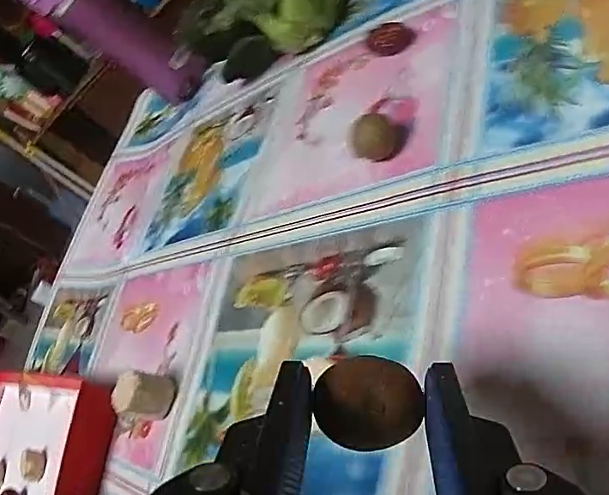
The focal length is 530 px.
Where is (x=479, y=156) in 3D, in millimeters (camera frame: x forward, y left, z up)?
(197, -68, 36)

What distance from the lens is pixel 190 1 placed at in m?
1.373

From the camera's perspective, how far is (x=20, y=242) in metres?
3.476

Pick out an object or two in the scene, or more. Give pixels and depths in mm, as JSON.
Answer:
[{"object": "round brown fruit", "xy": [368, 402], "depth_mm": 117}]

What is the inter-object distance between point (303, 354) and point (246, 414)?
38 mm

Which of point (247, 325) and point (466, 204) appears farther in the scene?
point (247, 325)

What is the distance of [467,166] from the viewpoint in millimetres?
198

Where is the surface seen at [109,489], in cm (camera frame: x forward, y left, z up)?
(27.1, 11.7, -14.0)

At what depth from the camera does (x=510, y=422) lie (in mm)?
138

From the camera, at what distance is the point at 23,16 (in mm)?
1793

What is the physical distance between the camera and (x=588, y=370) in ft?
0.419

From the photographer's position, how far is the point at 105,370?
344mm

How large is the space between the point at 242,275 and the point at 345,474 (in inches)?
5.06

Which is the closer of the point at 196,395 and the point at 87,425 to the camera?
the point at 196,395

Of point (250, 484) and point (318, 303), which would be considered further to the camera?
point (318, 303)

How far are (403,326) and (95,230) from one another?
15.53 inches

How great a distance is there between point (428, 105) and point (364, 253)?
0.078 metres

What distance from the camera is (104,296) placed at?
1.349 feet
